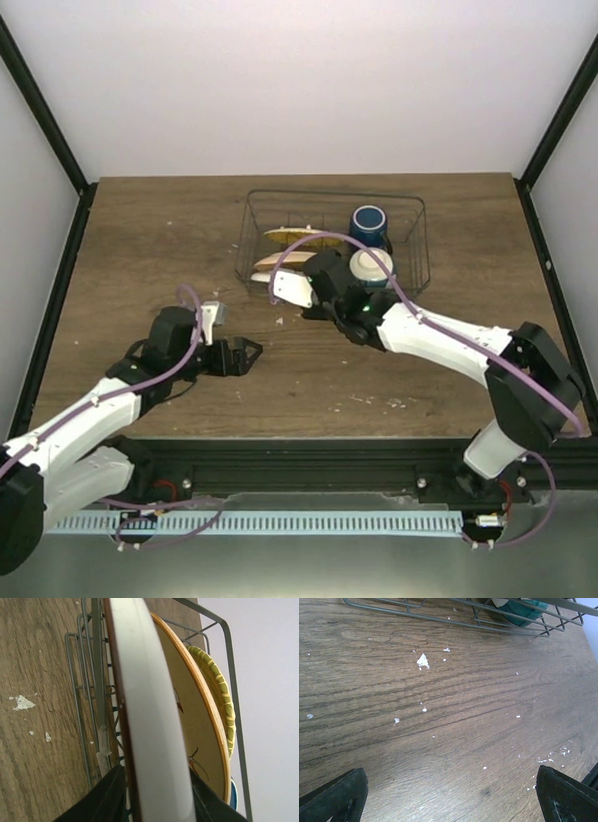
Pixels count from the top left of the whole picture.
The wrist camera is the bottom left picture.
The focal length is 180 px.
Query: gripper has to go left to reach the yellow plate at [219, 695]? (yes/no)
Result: No
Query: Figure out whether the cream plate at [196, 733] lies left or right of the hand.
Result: Right
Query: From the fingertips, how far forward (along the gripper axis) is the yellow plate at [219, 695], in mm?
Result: 93mm
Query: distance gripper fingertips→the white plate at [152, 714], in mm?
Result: 52mm
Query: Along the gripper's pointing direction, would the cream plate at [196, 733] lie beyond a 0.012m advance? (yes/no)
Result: Yes
